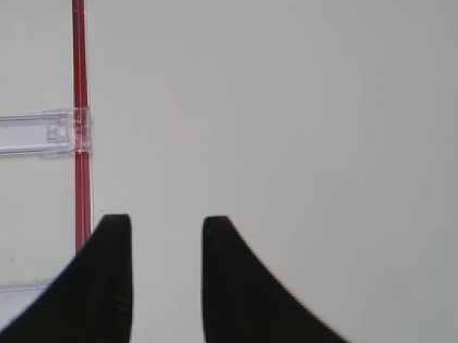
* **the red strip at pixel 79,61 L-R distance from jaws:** Left 2.8 in
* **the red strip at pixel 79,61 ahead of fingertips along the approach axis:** 13.0 in
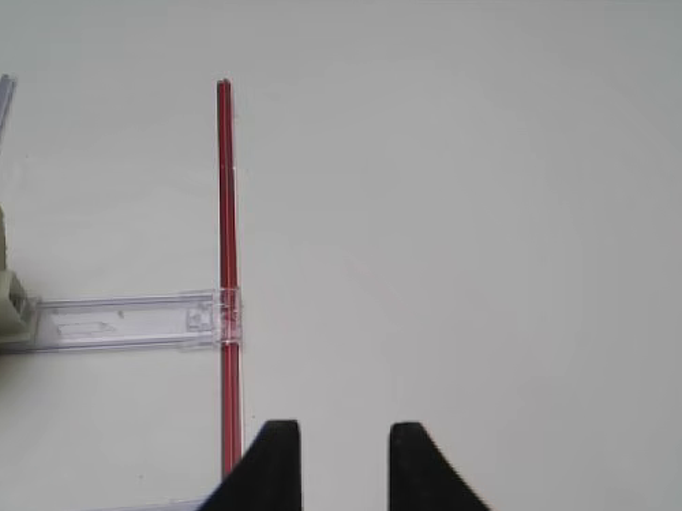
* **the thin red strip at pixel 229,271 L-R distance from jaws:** Left 2.8 in
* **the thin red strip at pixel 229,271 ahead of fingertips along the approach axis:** 11.9 in
